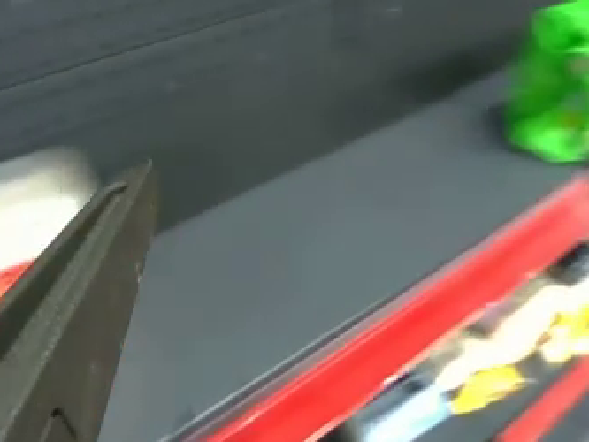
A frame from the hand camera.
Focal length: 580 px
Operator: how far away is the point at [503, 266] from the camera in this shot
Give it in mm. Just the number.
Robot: 381
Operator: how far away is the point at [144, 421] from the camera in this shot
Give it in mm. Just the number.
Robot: 298
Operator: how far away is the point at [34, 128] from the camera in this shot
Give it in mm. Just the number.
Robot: 513
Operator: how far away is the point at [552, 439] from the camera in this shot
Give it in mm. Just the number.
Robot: 1058
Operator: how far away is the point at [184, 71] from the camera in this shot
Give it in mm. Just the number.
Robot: 558
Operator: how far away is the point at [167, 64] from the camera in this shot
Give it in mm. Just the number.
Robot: 547
